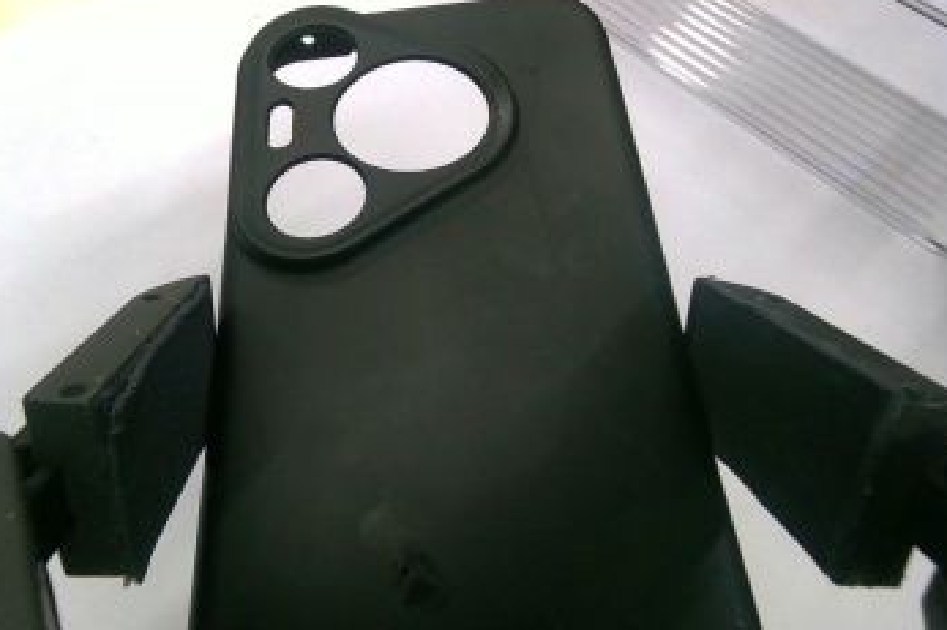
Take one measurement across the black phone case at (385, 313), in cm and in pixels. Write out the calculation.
Physical size ≈ 7.1 cm
Endpoints: (222, 313), (675, 313)
Apparent size = 675 − 222 = 453 px
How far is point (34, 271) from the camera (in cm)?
20.2
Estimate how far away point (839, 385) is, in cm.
6.7
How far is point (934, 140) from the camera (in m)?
0.283
